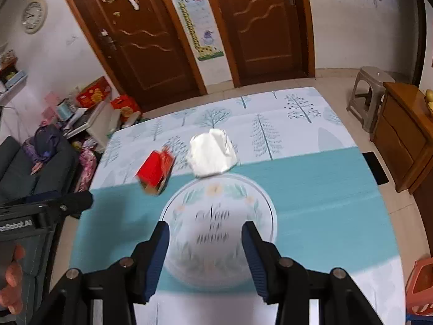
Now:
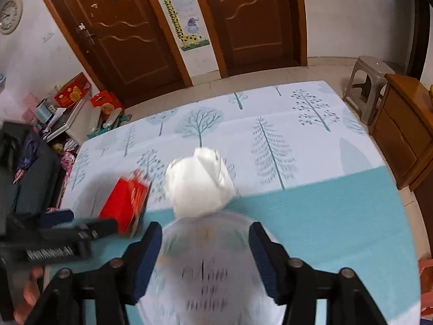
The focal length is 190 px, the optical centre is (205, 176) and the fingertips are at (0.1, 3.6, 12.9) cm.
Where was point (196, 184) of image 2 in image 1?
[209, 151]
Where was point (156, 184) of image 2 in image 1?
[180, 158]
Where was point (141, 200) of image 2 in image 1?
[168, 167]
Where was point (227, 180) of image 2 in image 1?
[231, 150]
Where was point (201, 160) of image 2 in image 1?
[214, 135]
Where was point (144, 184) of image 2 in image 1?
[171, 156]
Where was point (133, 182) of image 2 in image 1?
[164, 152]
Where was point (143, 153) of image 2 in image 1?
[169, 138]
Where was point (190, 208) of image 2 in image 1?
[204, 168]
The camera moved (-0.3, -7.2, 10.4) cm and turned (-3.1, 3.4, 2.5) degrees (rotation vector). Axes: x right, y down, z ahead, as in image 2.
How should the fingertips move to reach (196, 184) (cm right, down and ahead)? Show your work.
Same point in image 1: (209, 151)
Lens distortion: small
With the camera's turn undone = (209, 151) rotated by (3.1, -3.4, -2.5) degrees = (196, 141)
Shift in y = 141 - 184 = -43 px
Pixels from centre = 141 - 176 = -35 px
Depth = (focal length * move down - pixels from centre * move ahead) / shift = (190 * (-7.2) - (-35) * 10.4) / (-43) = (-1368 - (-364)) / (-43) = -1004 / (-43) = 23.3 cm
Right of the camera = (x - centre x) * depth / focal length = (196 - 205) * 23.3 / 190 = -1.1 cm
Down from the camera = (y - centre y) * depth / focal length = (184 - 176) * 23.3 / 190 = 1.0 cm
Offset = (right, down, depth) - fingertips = (-1.1, 1.0, 23.3) - (0.1, 3.6, 12.9) = (-1.2, -2.6, 10.4) cm
Between the fingers? no
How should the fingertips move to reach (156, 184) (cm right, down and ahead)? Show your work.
Same point in image 1: (180, 158)
Lens distortion: small
With the camera's turn undone = (180, 158) rotated by (3.1, -3.4, -2.5) degrees = (167, 149)
Shift in y = 149 - 184 = -35 px
Pixels from centre = 149 - 176 = -27 px
Depth = (focal length * move down - pixels from centre * move ahead) / shift = (190 * (-7.2) - (-27) * 10.4) / (-35) = (-1368 - (-280.8)) / (-35) = -1087.2 / (-35) = 31.1 cm
Right of the camera = (x - centre x) * depth / focal length = (156 - 205) * 31.1 / 190 = -8.0 cm
Down from the camera = (y - centre y) * depth / focal length = (184 - 176) * 31.1 / 190 = 1.3 cm
Offset = (right, down, depth) - fingertips = (-8.0, 1.3, 31.1) - (0.1, 3.6, 12.9) = (-8.1, -2.3, 18.2) cm
Between the fingers? no
